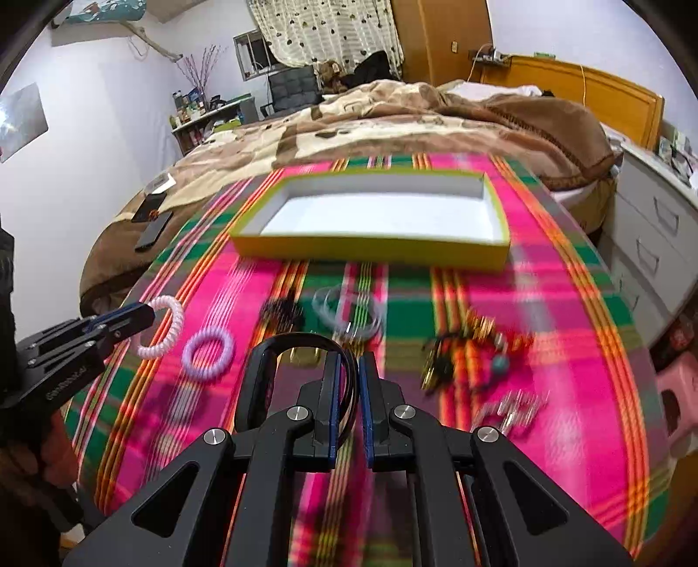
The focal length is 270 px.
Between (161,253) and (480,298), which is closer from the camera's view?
(480,298)

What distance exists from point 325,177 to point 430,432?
0.351m

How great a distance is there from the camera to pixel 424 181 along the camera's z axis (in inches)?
12.29

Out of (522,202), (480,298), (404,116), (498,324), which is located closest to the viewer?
(498,324)

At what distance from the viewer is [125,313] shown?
14.5cm

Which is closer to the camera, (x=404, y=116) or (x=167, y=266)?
(x=167, y=266)

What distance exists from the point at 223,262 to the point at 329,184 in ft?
0.582

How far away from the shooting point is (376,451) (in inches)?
2.51

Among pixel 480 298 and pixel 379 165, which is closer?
pixel 480 298

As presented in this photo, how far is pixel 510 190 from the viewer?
1.010 ft

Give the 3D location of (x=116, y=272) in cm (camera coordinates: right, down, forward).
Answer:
(-61.0, -5.4, 51.5)

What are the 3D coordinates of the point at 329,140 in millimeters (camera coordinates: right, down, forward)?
(-56, -476, 742)

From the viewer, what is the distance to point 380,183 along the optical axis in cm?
33.1

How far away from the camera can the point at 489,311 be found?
188 millimetres

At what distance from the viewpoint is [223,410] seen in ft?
0.549

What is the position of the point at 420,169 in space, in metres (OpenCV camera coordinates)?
(0.094, -0.157, 0.308)

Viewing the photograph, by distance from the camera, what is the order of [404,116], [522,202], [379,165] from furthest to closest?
[404,116] → [379,165] → [522,202]

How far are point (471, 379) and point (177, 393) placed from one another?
226 millimetres

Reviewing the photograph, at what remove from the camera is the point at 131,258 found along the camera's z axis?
0.514 meters

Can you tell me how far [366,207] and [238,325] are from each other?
19.9cm

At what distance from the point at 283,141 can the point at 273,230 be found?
66.2cm

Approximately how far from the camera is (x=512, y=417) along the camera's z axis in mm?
122

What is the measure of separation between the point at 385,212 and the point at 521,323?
0.634 ft
